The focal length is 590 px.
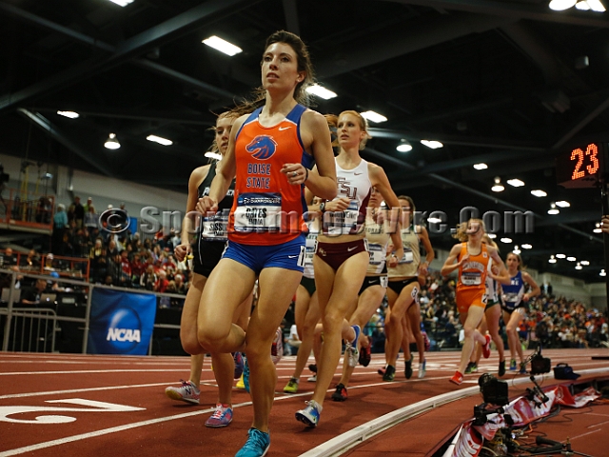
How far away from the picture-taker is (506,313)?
34.0 feet

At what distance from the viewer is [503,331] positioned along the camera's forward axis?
89.9 feet

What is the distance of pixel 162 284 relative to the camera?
16.9 metres

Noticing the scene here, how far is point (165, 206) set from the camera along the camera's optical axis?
25733 millimetres

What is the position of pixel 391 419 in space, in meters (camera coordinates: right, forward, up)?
(0.61, 4.09, -1.33)

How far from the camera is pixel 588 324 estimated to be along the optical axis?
4000 centimetres

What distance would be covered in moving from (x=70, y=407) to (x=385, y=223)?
11.4ft

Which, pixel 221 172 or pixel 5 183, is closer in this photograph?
pixel 221 172

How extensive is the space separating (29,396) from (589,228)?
31032 mm

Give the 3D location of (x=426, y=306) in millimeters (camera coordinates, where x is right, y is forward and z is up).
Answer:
(5423, 25915, -3437)

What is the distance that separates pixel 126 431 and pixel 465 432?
83.6 inches

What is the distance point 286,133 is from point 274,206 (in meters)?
0.41

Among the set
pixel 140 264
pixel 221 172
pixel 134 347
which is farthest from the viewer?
pixel 140 264

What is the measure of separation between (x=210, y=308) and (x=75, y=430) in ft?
3.41

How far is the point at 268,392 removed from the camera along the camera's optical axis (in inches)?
117

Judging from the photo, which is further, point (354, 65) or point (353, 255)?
point (354, 65)

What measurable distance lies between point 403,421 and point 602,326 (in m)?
43.6

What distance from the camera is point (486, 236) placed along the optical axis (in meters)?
8.60

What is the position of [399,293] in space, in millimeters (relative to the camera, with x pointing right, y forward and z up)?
(1251, 7727, -861)

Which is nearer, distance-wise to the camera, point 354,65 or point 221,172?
point 221,172

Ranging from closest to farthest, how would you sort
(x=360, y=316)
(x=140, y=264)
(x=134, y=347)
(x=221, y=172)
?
(x=221, y=172) < (x=360, y=316) < (x=134, y=347) < (x=140, y=264)

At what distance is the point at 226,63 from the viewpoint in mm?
14227

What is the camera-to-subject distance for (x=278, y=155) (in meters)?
3.14
